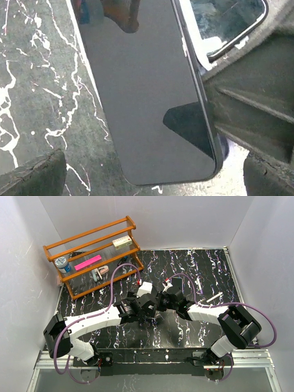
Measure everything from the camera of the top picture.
remaining gripper advance to the phone @ (147, 70)? Give it in centimeters. Roughly is fine.
Answer:
5
